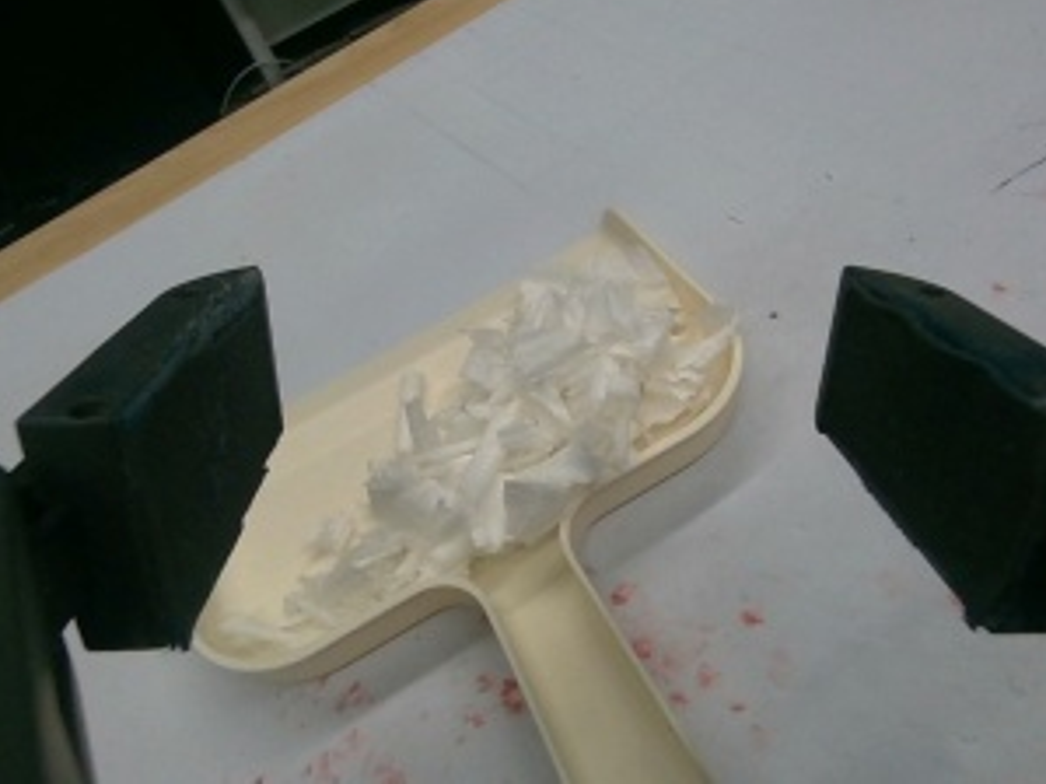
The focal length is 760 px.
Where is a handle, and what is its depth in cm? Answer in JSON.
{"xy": [606, 722], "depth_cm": 17.7}
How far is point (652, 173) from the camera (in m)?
0.299
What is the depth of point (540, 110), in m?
0.349
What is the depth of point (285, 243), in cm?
33.7
